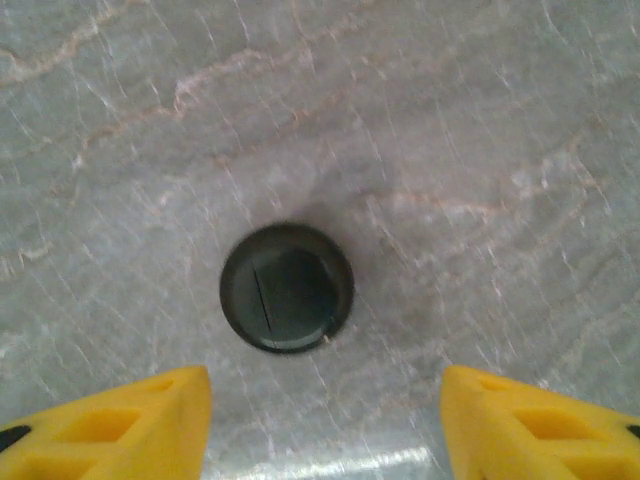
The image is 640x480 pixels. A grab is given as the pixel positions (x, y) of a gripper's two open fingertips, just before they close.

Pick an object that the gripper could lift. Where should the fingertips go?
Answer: [[212, 234], [368, 334]]

